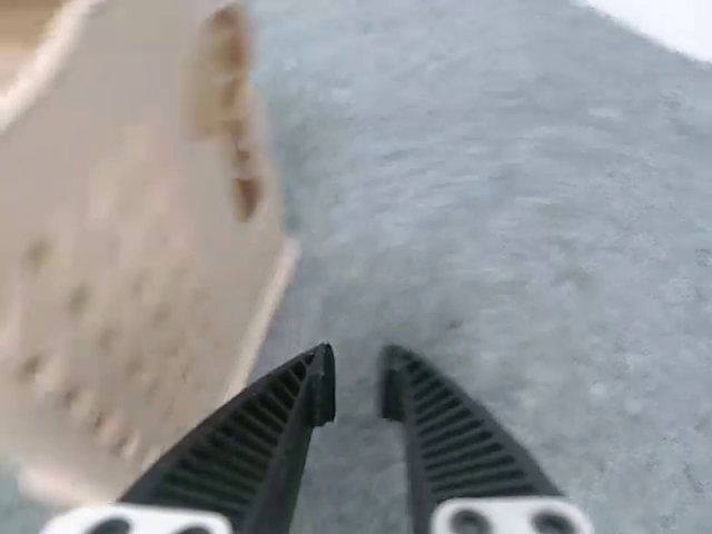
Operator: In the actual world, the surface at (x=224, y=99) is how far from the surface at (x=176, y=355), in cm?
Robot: About 7.6 cm.
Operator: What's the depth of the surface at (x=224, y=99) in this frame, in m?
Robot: Estimated at 0.145 m.
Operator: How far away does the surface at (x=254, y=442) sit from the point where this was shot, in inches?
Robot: Estimated at 3.6 in.
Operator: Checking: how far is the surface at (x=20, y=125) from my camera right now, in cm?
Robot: 7.7 cm or so.
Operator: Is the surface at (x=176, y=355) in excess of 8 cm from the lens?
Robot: yes
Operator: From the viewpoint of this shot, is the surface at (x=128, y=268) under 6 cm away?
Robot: no
